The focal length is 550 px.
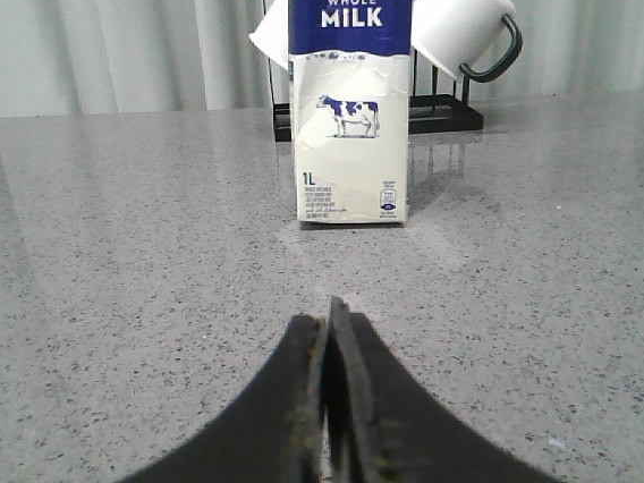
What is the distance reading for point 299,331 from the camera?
4.26 inches

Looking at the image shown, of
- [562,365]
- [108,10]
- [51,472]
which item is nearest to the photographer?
[51,472]

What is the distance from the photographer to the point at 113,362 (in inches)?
10.01

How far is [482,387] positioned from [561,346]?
0.157 ft

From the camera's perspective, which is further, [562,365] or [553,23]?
[553,23]

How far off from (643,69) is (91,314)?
30.33 inches

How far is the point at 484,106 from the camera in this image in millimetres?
698

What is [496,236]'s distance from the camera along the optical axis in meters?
0.353

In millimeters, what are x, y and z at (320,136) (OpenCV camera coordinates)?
(-1, -65, 344)

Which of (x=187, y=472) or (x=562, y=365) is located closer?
(x=187, y=472)

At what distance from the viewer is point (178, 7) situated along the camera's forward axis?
698 mm

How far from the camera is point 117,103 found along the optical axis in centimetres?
74.2

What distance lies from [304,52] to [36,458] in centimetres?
24.3

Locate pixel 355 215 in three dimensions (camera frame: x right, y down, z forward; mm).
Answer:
(22, -17, 367)

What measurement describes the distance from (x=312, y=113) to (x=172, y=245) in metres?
0.124

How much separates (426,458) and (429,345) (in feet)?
0.628

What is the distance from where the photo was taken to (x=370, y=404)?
3.19 inches

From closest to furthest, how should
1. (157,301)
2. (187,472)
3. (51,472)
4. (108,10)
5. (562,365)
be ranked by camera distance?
(187,472), (51,472), (562,365), (157,301), (108,10)

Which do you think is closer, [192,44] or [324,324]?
[324,324]

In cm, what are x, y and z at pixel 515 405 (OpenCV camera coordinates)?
(7.5, 6.3, 21.7)

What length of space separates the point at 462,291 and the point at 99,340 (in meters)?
0.183

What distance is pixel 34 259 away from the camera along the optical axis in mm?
356

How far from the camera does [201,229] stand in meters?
0.386
